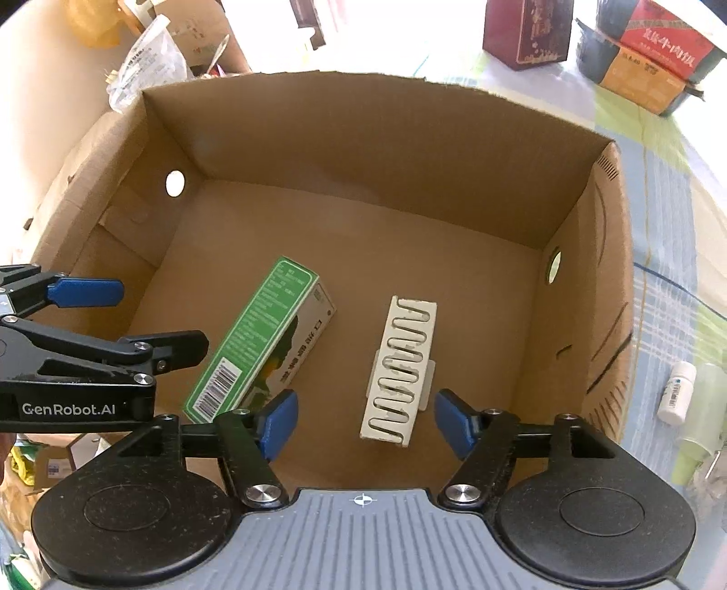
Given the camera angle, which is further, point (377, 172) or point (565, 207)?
point (377, 172)

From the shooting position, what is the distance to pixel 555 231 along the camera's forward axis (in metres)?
0.21

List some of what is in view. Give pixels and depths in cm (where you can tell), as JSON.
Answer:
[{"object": "green carton", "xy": [258, 336], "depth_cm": 18.9}, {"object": "small white bottle", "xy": [677, 392]}, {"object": "red-and-orange food package", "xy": [658, 49]}, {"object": "maroon box", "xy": [527, 30]}, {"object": "tabletop", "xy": [668, 282]}, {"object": "white slotted cardboard package", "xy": [402, 368], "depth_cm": 18.8}]

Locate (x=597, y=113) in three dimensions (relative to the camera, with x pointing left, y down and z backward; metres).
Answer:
(-0.281, -0.241, -0.278)

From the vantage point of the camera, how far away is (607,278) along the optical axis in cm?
11.5

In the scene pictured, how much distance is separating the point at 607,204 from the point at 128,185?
324 millimetres

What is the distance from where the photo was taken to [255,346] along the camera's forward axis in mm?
187

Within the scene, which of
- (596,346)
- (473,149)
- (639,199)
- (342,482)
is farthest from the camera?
(639,199)

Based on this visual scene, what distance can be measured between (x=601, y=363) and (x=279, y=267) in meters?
0.18

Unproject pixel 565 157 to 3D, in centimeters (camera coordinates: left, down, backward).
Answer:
(-11.2, -8.6, -14.8)

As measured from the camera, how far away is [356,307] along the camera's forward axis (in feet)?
0.81

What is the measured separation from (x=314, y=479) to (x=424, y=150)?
0.23 metres

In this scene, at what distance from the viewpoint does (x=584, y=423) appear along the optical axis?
0.08m

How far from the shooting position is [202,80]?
0.17 meters

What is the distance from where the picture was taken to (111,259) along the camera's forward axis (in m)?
0.22

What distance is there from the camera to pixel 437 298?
241mm

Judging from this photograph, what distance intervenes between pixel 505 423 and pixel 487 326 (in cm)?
15.1

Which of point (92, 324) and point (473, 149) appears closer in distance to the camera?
point (473, 149)
